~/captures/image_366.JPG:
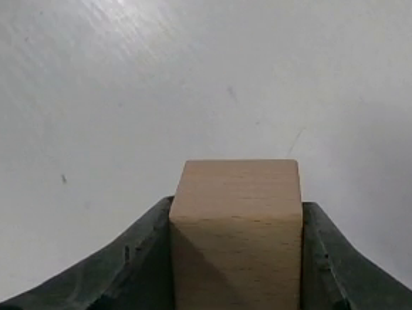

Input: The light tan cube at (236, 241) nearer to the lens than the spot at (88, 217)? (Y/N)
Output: Y.
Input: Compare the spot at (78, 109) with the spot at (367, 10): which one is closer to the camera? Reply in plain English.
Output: Going with the spot at (367, 10).
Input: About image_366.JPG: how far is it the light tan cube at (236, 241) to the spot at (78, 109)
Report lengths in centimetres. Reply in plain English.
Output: Just about 14.6 centimeters.
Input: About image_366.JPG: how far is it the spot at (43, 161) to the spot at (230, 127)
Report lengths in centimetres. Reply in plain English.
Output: That's roughly 8.9 centimeters.
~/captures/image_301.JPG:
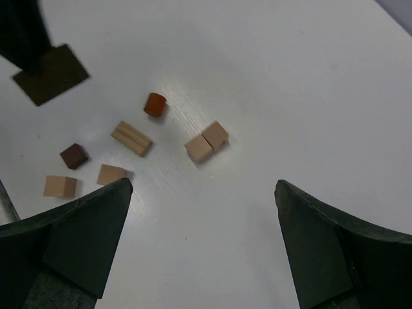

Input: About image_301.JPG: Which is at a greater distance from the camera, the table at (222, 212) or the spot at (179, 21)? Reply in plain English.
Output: It's the spot at (179, 21).
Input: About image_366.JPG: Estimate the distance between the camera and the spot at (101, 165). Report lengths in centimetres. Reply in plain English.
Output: Somewhere near 25.8 centimeters.
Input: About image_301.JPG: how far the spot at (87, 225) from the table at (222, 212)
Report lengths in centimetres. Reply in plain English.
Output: Best guess: 29.1 centimeters.
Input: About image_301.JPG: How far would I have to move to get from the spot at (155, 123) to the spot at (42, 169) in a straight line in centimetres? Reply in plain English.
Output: Close to 19.5 centimeters.
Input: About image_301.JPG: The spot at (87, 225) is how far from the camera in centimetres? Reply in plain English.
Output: Looks like 9.9 centimeters.
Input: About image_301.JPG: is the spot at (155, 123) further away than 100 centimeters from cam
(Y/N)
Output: N.
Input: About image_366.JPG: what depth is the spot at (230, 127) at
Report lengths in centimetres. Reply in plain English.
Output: That's 24.1 centimeters.
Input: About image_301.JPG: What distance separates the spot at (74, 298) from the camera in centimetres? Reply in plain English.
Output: Its depth is about 9.1 centimeters.
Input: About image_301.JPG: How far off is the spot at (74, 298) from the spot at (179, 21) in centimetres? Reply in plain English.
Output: The distance is about 46.1 centimeters.
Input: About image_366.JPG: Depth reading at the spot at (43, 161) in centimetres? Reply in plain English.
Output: 26.4 centimeters, roughly.
